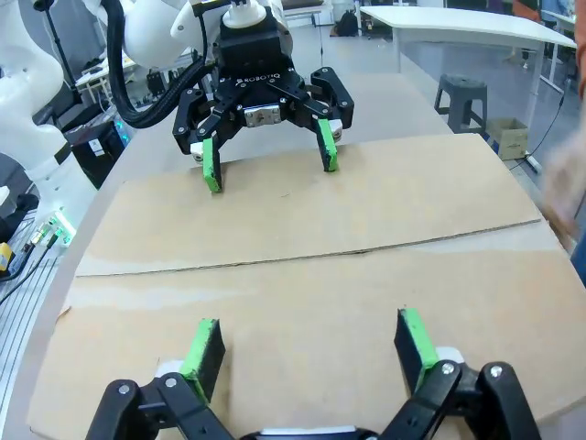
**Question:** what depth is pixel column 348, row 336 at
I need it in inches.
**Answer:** 6.2 in.

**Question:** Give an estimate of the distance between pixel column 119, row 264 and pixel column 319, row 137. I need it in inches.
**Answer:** 7.1 in.

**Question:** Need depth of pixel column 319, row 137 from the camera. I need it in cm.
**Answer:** 25.6 cm.

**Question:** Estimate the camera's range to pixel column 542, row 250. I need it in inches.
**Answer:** 6.1 in.

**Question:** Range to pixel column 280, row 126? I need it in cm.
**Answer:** 54.2 cm.

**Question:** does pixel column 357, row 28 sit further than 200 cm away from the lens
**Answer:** Yes.

